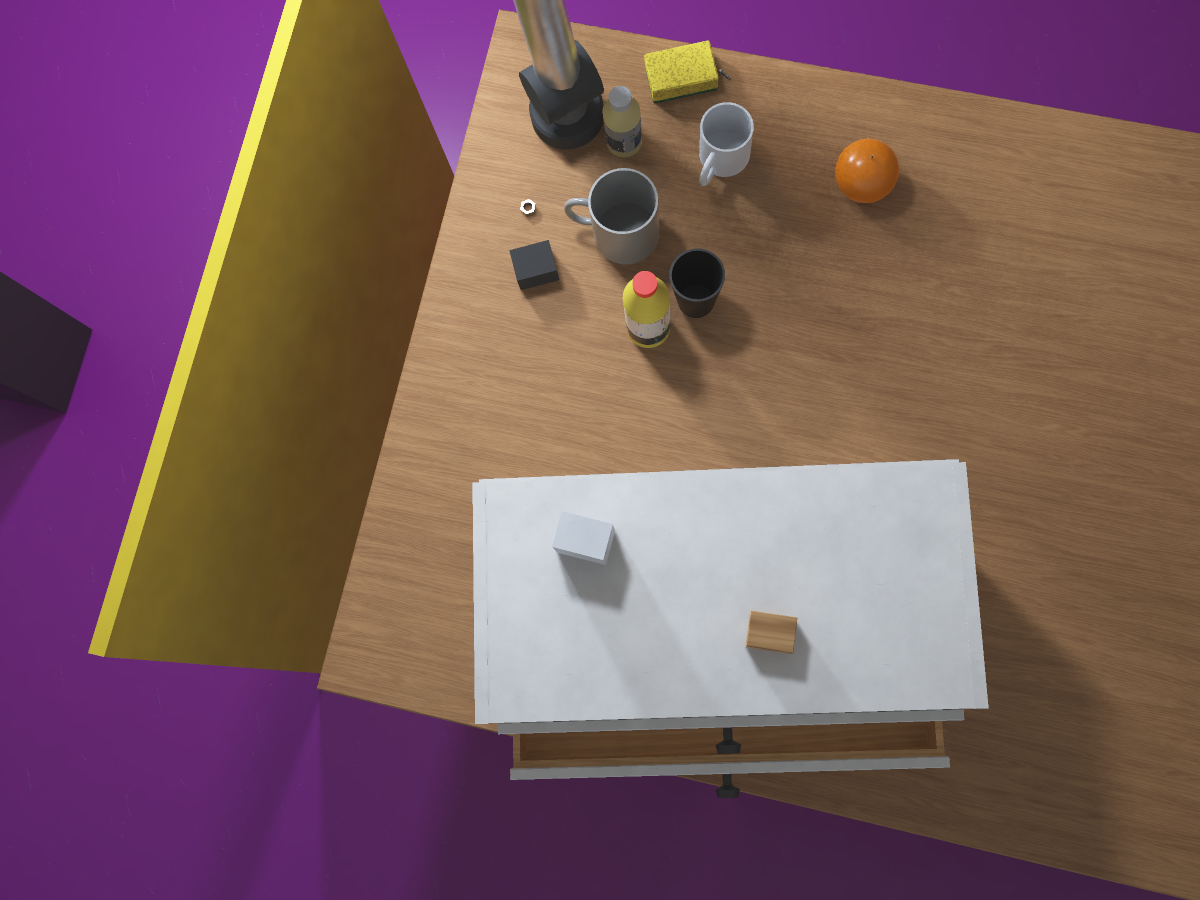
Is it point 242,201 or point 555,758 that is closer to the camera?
point 555,758

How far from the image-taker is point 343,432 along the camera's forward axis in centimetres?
212.5

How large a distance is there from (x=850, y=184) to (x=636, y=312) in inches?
13.83

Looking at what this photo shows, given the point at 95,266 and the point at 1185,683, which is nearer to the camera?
the point at 1185,683

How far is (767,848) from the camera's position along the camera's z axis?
223.2 cm

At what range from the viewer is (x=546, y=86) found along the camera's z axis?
160.2 cm

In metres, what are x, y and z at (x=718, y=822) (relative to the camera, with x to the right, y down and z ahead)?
(0.216, 0.679, 2.246)

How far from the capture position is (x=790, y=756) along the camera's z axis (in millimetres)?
1383

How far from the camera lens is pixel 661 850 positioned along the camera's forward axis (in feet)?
7.357

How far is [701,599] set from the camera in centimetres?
130.3

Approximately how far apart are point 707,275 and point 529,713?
2.133ft

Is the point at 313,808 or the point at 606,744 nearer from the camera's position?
the point at 606,744

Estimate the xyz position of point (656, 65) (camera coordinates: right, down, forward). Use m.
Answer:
(0.078, -0.533, 1.707)

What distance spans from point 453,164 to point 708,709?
1.577 meters

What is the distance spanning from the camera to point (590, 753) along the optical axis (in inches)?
57.29

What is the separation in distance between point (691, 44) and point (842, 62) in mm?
926

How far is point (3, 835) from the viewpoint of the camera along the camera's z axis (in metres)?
2.324
